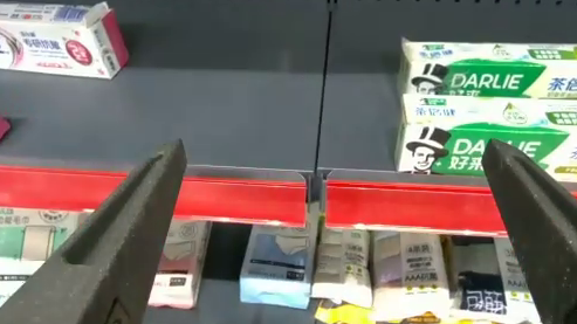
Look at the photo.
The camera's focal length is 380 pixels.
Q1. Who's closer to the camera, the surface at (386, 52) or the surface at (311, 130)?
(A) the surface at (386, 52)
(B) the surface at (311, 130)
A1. (B) the surface at (311, 130)

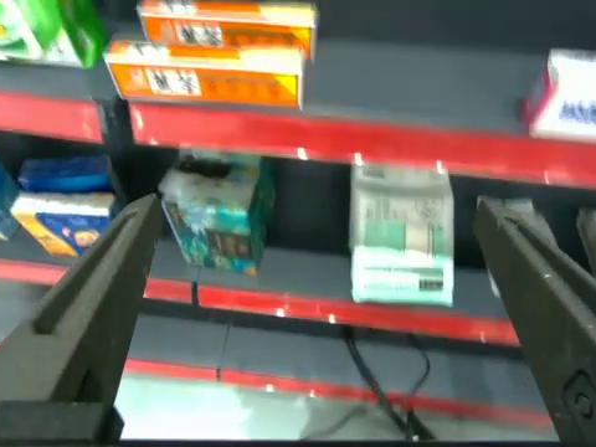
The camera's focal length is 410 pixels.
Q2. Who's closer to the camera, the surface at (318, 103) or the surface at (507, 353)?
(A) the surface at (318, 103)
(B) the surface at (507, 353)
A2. (A) the surface at (318, 103)

